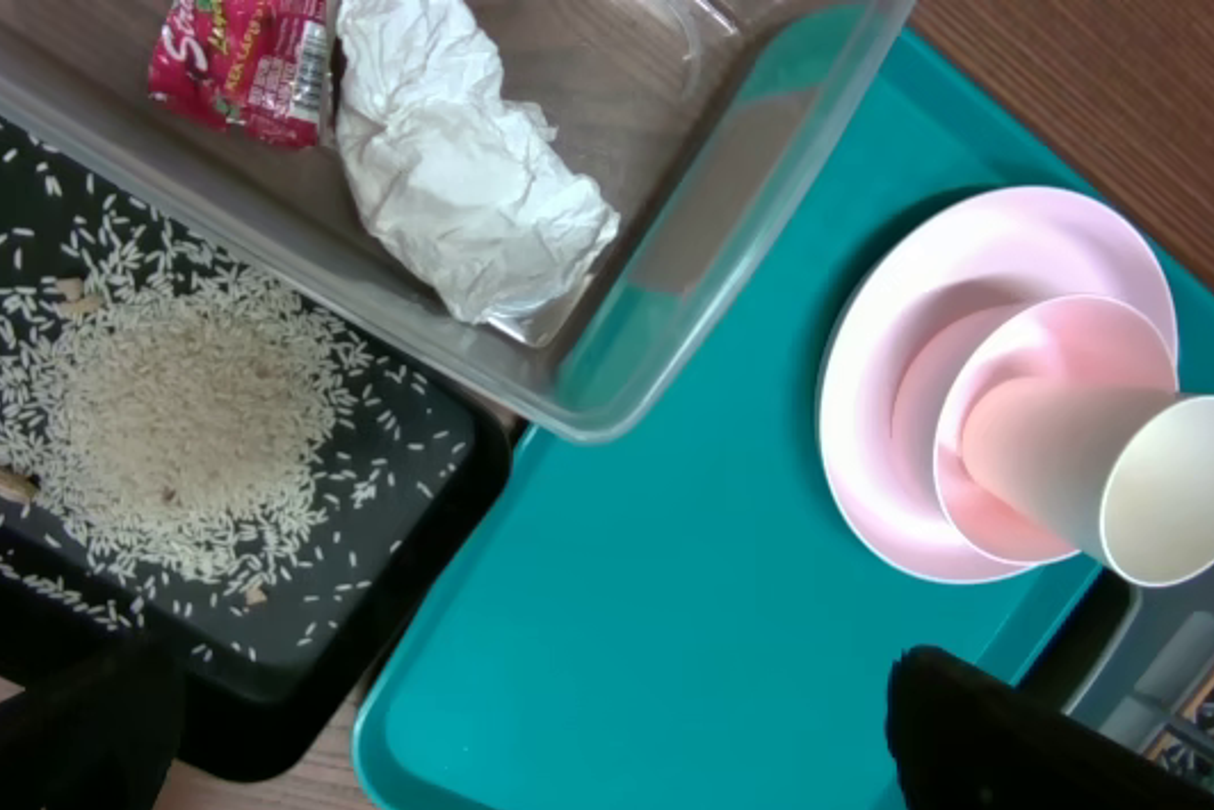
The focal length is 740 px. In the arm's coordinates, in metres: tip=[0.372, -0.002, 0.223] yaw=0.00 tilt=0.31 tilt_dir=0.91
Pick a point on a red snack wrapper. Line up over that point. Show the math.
Red snack wrapper: pixel (240, 60)
Spot straight below the gripper: (433, 379)
Error right in the image ≈ -0.067 m
Error up in the image ≈ 0.118 m
Image right, in the arm's axes = (cos(yaw), sin(yaw)) = (cos(0.00), sin(0.00)) = (1.000, 0.000)
Image up, in the arm's axes = (-sin(yaw), cos(yaw)) = (0.000, 1.000)
Move = error right · image right + error up · image up = -0.067 · (1.000, 0.000) + 0.118 · (0.000, 1.000) = (-0.067, 0.118) m
Target = tip + move = (0.372, -0.002) + (-0.067, 0.118) = (0.305, 0.116) m
Distance to move = √((-0.067)² + 0.118²) = 0.136 m
Lined up before the move (within 0.02 m)? 0.136 ≥ 0.02, so no
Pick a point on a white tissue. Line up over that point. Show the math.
White tissue: pixel (498, 224)
Spot straight below the gripper: (433, 379)
Error right in the image ≈ 0.021 m
Error up in the image ≈ 0.062 m
Image right, in the arm's axes = (cos(yaw), sin(yaw)) = (cos(0.00), sin(0.00)) = (1.000, 0.000)
Image up, in the arm's axes = (-sin(yaw), cos(yaw)) = (0.000, 1.000)
Move = error right · image right + error up · image up = 0.021 · (1.000, 0.000) + 0.062 · (0.000, 1.000) = (0.021, 0.062) m
Target = tip + move = (0.372, -0.002) + (0.021, 0.062) = (0.393, 0.060) m
Distance to move = √(0.021² + 0.062²) = 0.065 m
Lined up before the move (within 0.02 m)? 0.065 ≥ 0.02, so no
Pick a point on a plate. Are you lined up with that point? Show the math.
Plate: pixel (1030, 243)
Spot straight below the gripper: (433, 379)
Error right in the image ≈ 0.264 m
Error up in the image ≈ 0.060 m
Image right, in the arm's axes = (cos(yaw), sin(yaw)) = (cos(0.00), sin(0.00)) = (1.000, 0.000)
Image up, in the arm's axes = (-sin(yaw), cos(yaw)) = (0.000, 1.000)
Move = error right · image right + error up · image up = 0.264 · (1.000, 0.000) + 0.060 · (0.000, 1.000) = (0.264, 0.060) m
Target = tip + move = (0.372, -0.002) + (0.264, 0.060) = (0.636, 0.058) m
Distance to move = √(0.264² + 0.060²) = 0.271 m
Lined up (within 0.02 m)? 0.271 ≥ 0.02, so no
